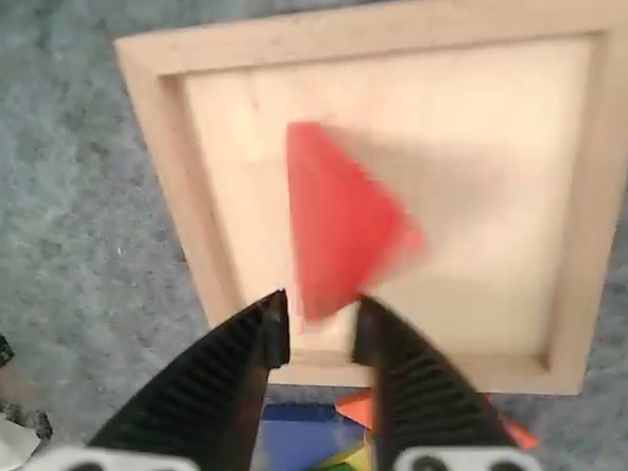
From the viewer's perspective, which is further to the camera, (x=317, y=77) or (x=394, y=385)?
(x=317, y=77)

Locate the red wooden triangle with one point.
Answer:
(336,216)

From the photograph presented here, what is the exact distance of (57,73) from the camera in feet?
0.463

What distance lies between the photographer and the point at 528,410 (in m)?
0.187

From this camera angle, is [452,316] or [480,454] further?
[452,316]

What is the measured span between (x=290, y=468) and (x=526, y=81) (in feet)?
0.591

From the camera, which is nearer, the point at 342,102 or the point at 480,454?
the point at 480,454

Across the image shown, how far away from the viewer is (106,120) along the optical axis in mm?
147

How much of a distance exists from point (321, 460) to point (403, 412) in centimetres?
13.7

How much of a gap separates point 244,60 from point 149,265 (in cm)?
8.7

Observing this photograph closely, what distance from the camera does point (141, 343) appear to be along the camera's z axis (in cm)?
19.7

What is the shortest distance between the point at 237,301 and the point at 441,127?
0.296ft

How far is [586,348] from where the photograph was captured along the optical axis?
0.512ft

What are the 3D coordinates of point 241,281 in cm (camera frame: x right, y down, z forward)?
(-2.5, 1.6, 16.8)

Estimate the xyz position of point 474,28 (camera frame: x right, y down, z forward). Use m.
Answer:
(0.037, -0.048, 0.111)

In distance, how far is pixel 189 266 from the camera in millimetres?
160

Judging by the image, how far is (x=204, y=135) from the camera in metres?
0.141

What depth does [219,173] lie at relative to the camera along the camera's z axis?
0.148 metres
